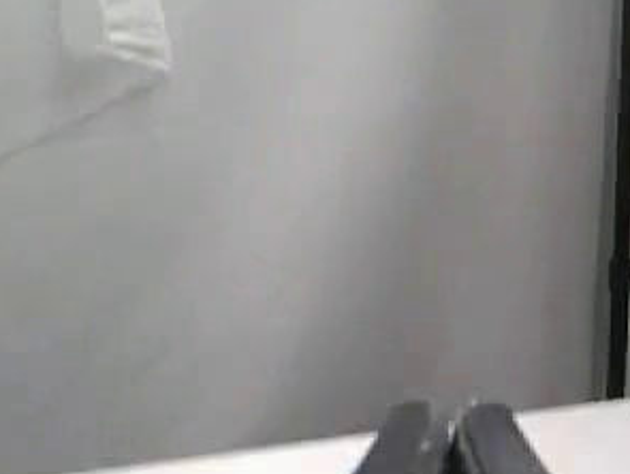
<question>Depth of the spot at (530, 191) from the viewer, in millimetres?</question>
<answer>1104 millimetres</answer>
<question>Measure the spot at (441, 425) to the spot at (530, 191), straight line. I need it in millimetres.</question>
<answer>1022 millimetres</answer>
<question>what is distance between the spot at (494, 165) and the spot at (344, 152)
I need it in millimetres.</question>
<answer>162 millimetres</answer>
<question>Say the depth of the spot at (344, 152). I need it in millimetres.</question>
<answer>1053 millimetres</answer>
<question>Nearer to camera: the spot at (441, 425), or the spot at (494, 165)?</question>
<answer>the spot at (441, 425)</answer>
<question>Not the pixel distance, the real one: how far is the spot at (165, 165) from the spot at (470, 334), in millimetres?</question>
<answer>368 millimetres</answer>
<question>What's the depth of the spot at (470, 334) in this frame, in millimetres?</question>
<answer>1125 millimetres</answer>
<question>i need the depth for the spot at (214, 317)
I need it in millimetres.</question>
<answer>1066 millimetres</answer>
